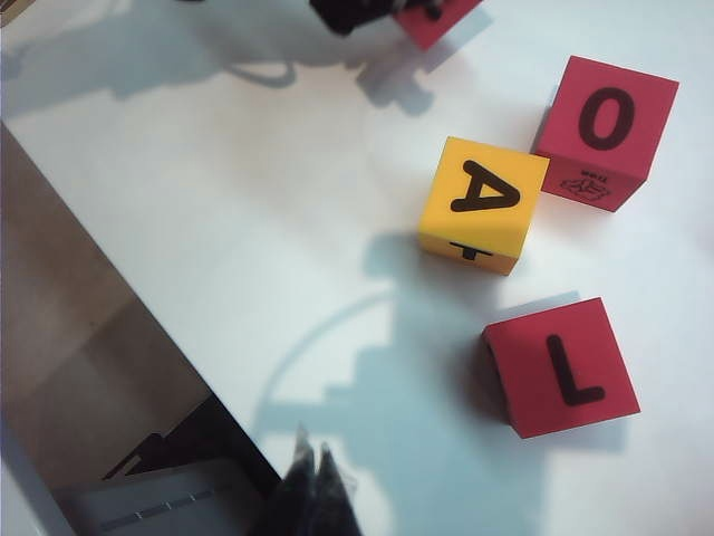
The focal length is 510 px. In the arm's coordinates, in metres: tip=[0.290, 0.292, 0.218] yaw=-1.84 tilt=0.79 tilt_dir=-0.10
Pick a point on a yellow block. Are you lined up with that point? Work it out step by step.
Yellow block: pixel (480, 207)
Spot straight below the gripper: (407, 413)
Offset right in the picture ≈ 0.039 m
Offset up in the picture ≈ 0.098 m
Picture right, in the arm's axes = (cos(yaw), sin(yaw)) = (cos(-1.84), sin(-1.84)) = (-0.266, -0.964)
Picture up, in the arm's axes = (-sin(yaw), cos(yaw)) = (0.964, -0.266)
Move = offset right × picture right + offset up × picture up = 0.039 × (-0.266, -0.964) + 0.098 × (0.964, -0.266) = (0.084, -0.064) m
New position = tip + move = (0.290, 0.292) + (0.084, -0.064) = (0.374, 0.228) m
Distance to move = √(0.084² + (-0.064)²) = 0.106 m
Lined up (within 0.02 m)? 0.106 ≥ 0.02, so no
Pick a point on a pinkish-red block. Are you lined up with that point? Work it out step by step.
Pinkish-red block: pixel (608, 114)
Spot straight below the gripper: (407, 413)
Offset right in the picture ≈ 0.098 m
Offset up in the picture ≈ 0.140 m
Picture right, in the arm's axes = (cos(yaw), sin(yaw)) = (cos(-1.84), sin(-1.84)) = (-0.266, -0.964)
Picture up, in the arm's axes = (-sin(yaw), cos(yaw)) = (0.964, -0.266)
Move = offset right × picture right + offset up × picture up = 0.098 × (-0.266, -0.964) + 0.140 × (0.964, -0.266) = (0.109, -0.132) m
New position = tip + move = (0.290, 0.292) + (0.109, -0.132) = (0.399, 0.160) m
Distance to move = √(0.109² + (-0.132)²) = 0.171 m
Lined up (within 0.02 m)? 0.171 ≥ 0.02, so no
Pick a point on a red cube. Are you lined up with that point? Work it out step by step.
Red cube: pixel (425, 30)
Spot straight below the gripper: (407, 413)
Offset right in the picture ≈ 0.014 m
Offset up in the picture ≈ 0.197 m
Picture right, in the arm's axes = (cos(yaw), sin(yaw)) = (cos(-1.84), sin(-1.84)) = (-0.266, -0.964)
Picture up, in the arm's axes = (-sin(yaw), cos(yaw)) = (0.964, -0.266)
Move = offset right × picture right + offset up × picture up = 0.014 × (-0.266, -0.964) + 0.197 × (0.964, -0.266) = (0.186, -0.066) m
New position = tip + move = (0.290, 0.292) + (0.186, -0.066) = (0.476, 0.226) m
Distance to move = √(0.186² + (-0.066)²) = 0.197 m
Lined up (within 0.02 m)? 0.197 ≥ 0.02, so no
